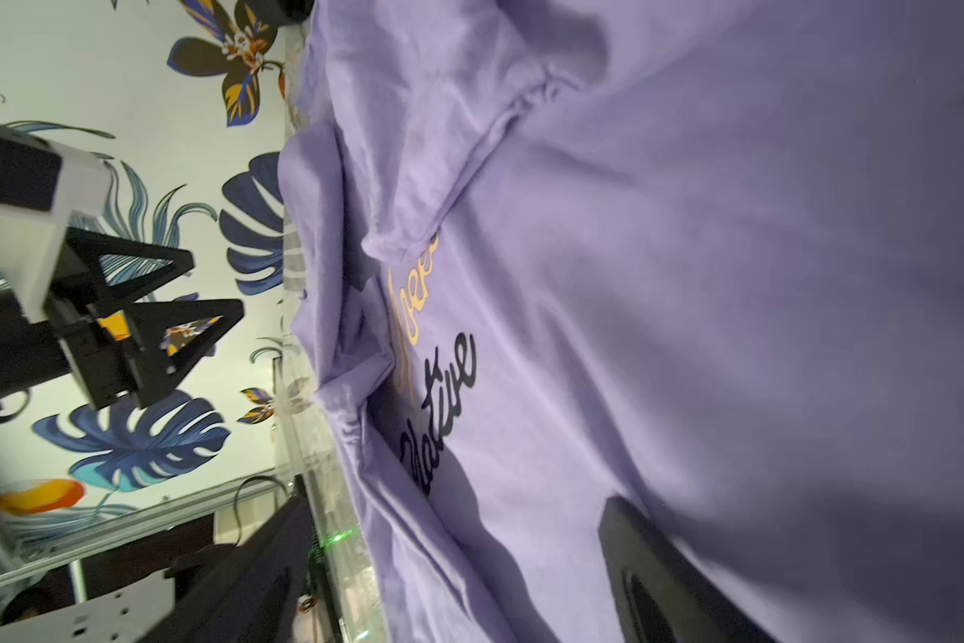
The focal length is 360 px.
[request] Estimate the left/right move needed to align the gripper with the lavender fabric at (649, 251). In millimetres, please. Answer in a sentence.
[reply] The lateral offset of the lavender fabric at (649, 251) from the gripper fingertips is 39 millimetres right.
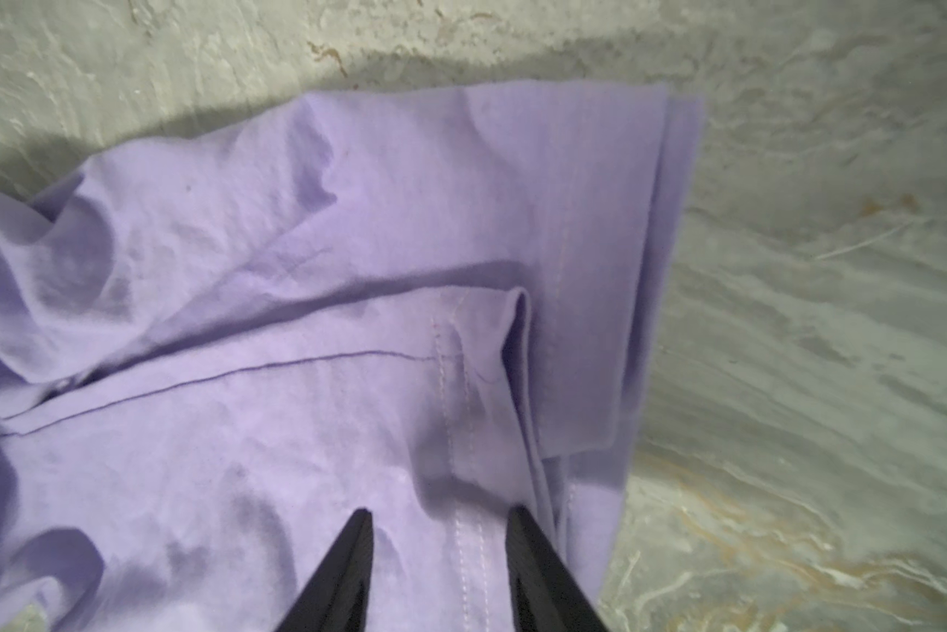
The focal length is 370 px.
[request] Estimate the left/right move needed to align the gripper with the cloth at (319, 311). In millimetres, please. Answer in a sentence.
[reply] The lateral offset of the cloth at (319, 311) from the gripper fingertips is 39 millimetres left.
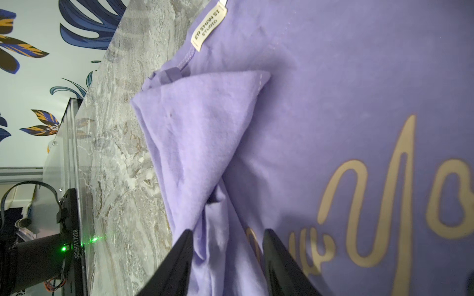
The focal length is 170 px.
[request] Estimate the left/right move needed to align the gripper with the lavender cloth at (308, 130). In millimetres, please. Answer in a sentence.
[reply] The lateral offset of the lavender cloth at (308, 130) from the gripper fingertips is 44 millimetres right.
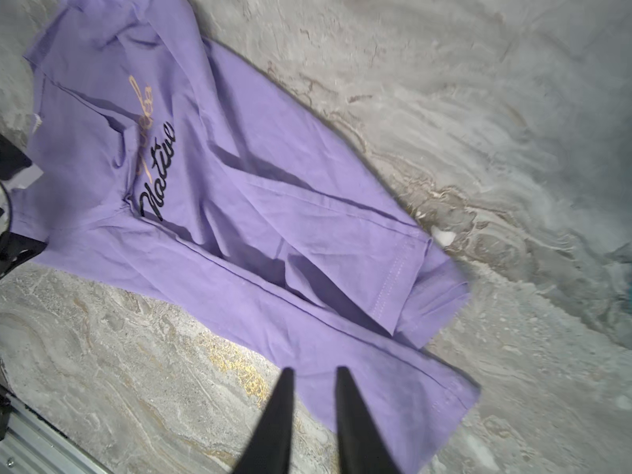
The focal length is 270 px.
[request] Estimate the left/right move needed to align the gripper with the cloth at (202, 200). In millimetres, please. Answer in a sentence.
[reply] The lateral offset of the cloth at (202, 200) from the gripper fingertips is 132 millimetres left.
